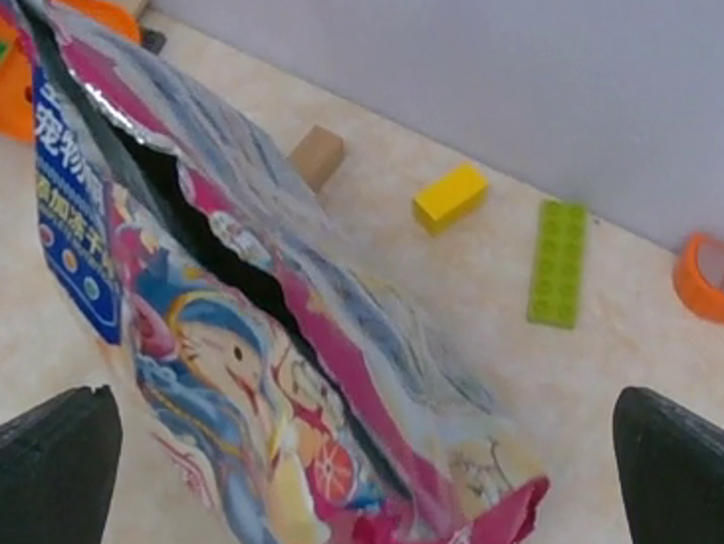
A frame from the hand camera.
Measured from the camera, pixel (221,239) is 26.6 cm away.
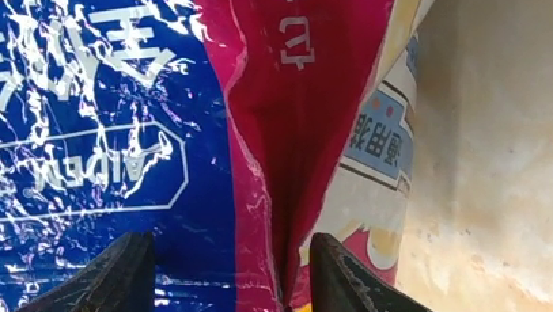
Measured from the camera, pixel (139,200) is 13.8 cm away.
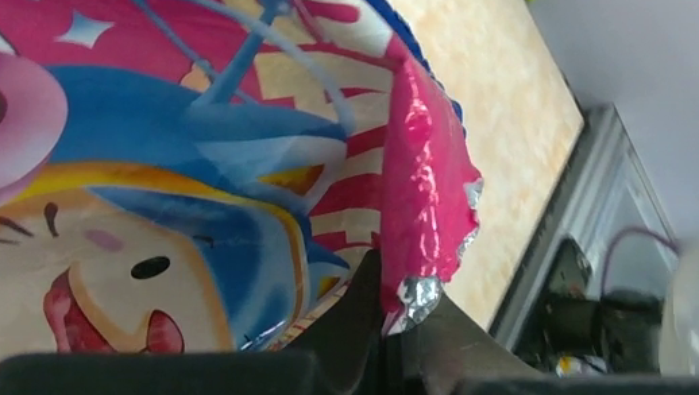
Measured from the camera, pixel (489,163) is 57.4 cm away.
